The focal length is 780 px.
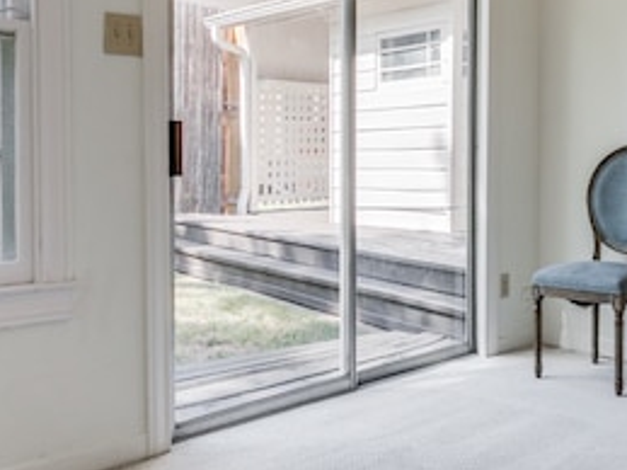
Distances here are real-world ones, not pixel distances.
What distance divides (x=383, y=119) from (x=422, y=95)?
283 millimetres

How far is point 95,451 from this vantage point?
2.72 metres

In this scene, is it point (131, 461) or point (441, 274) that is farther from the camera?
point (441, 274)

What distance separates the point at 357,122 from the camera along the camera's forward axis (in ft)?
10.9

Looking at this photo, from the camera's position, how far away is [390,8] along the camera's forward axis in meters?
3.90

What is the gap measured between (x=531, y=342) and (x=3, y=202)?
8.17ft

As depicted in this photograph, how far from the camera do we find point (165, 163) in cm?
276

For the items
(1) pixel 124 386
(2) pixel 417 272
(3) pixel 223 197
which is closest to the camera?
(1) pixel 124 386

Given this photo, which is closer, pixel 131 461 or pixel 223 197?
pixel 131 461

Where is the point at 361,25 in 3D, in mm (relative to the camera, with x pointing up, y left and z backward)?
(1044, -247, -3854)

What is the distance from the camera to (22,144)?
253 cm

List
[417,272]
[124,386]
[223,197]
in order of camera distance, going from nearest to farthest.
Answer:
[124,386]
[223,197]
[417,272]

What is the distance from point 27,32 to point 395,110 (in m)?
1.92

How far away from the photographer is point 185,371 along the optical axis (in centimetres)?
348

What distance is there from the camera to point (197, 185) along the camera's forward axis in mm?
3187

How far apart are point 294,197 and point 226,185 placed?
1.03 ft

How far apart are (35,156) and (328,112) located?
1.28 meters

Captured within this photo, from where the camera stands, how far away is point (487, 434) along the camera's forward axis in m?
2.72

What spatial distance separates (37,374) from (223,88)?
50.5 inches

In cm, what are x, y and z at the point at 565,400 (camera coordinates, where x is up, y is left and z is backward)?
(-65, -99, -300)

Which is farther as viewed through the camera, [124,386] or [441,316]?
[441,316]

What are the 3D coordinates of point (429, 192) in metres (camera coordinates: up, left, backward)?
(0.22, -0.61, -4.04)

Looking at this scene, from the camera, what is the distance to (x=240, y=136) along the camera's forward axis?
132 inches
